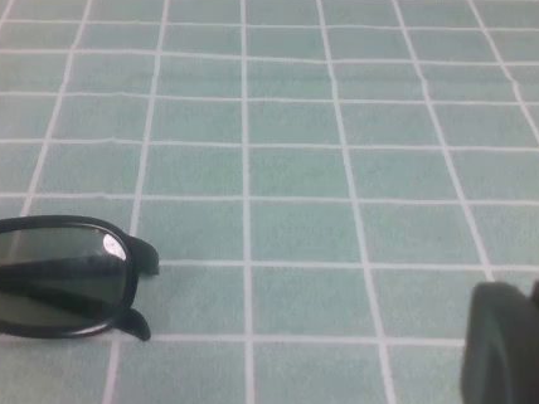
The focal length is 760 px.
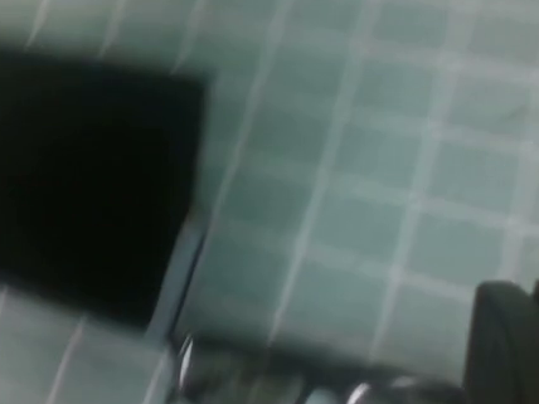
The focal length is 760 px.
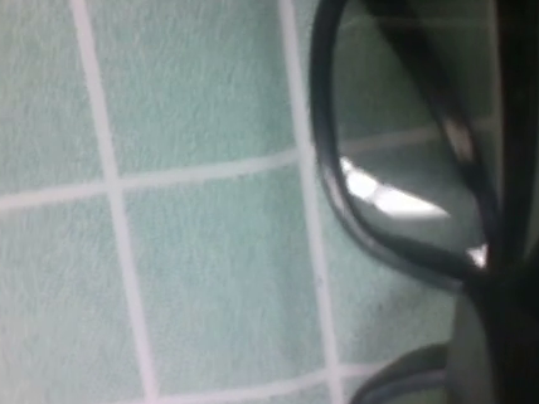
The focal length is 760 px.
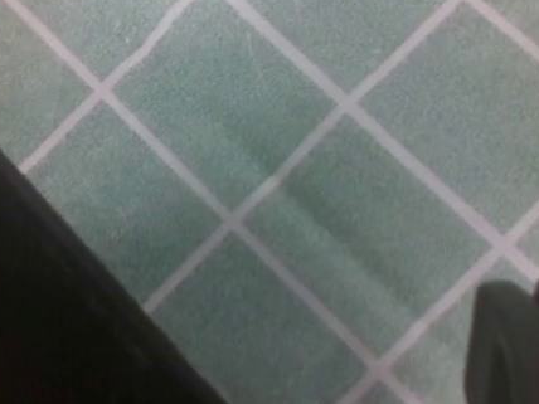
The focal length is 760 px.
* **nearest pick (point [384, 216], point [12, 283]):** point [12, 283]
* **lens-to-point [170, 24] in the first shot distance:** 45.4 centimeters
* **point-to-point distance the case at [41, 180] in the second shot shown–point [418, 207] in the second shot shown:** 18.6 centimeters
